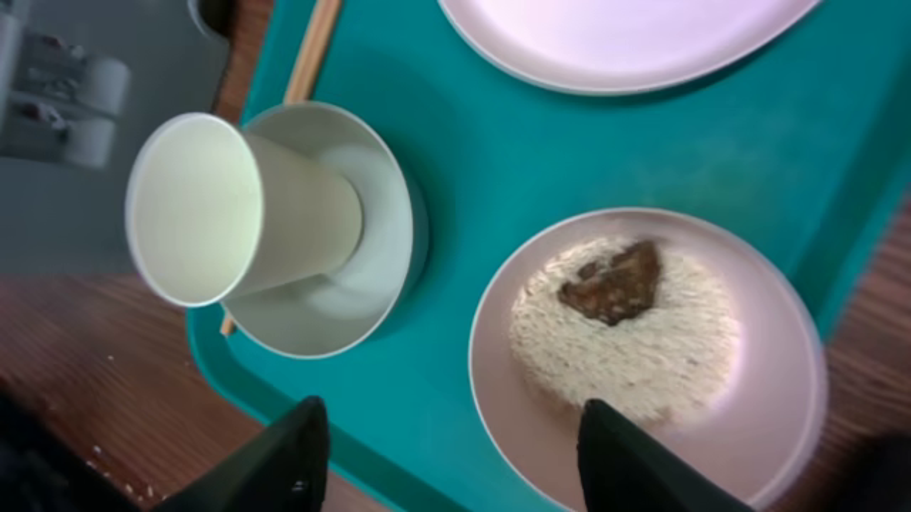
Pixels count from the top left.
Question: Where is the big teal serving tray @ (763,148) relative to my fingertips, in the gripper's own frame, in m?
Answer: right by 0.130m; up by 0.032m; forward by 0.122m

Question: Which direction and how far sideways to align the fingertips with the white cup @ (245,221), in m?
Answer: left by 0.078m

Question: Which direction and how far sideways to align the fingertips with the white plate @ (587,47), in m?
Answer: right by 0.059m

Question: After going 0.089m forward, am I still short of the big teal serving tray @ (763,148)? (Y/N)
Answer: Y

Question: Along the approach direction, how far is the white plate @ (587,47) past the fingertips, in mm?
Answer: 151mm

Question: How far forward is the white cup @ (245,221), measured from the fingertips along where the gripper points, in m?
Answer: 0.091m

